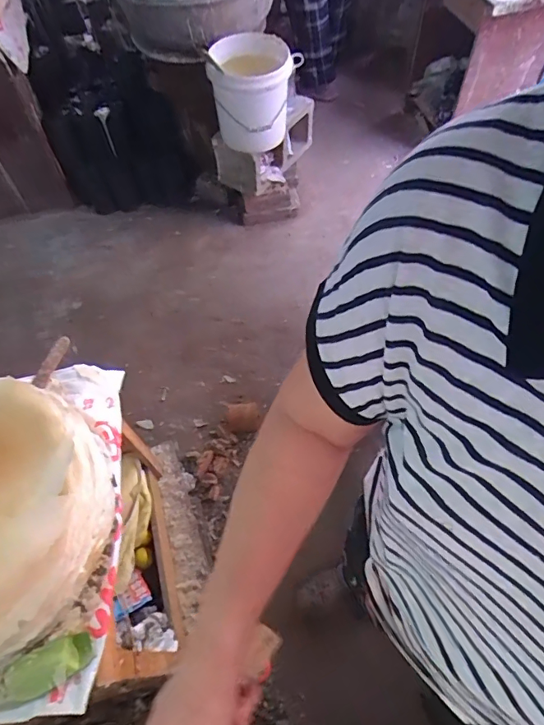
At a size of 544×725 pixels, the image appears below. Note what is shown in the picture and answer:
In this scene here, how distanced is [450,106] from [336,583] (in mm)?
1747

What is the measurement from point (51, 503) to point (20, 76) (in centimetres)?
153.9

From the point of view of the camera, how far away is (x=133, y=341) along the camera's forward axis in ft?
5.521

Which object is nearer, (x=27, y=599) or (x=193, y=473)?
(x=27, y=599)

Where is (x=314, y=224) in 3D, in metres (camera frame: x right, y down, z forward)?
(0.164, -0.533, 1.865)

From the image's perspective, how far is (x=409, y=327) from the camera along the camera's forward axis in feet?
0.853

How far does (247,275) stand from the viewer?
1.783 meters

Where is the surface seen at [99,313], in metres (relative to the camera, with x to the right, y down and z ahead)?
(-0.610, -0.173, 1.708)

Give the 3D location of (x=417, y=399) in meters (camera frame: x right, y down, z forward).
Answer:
(0.084, 0.022, 0.280)

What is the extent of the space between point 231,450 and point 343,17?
6.417ft

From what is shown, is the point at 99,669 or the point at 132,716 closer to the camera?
the point at 99,669

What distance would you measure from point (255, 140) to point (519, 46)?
0.977 m

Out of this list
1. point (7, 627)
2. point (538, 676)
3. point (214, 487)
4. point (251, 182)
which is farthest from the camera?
point (251, 182)

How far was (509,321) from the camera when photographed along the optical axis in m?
0.206

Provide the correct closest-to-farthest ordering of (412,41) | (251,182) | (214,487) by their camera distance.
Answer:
(214,487), (251,182), (412,41)

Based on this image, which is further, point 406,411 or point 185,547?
point 185,547

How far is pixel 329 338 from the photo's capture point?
1.090 ft

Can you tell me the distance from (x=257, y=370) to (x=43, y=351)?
836 millimetres

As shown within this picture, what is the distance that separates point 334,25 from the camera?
2.089 metres

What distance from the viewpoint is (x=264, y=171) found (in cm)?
171.7

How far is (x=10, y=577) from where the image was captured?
0.545m

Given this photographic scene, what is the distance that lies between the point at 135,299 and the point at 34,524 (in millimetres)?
1232

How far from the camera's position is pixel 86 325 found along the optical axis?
171.4cm
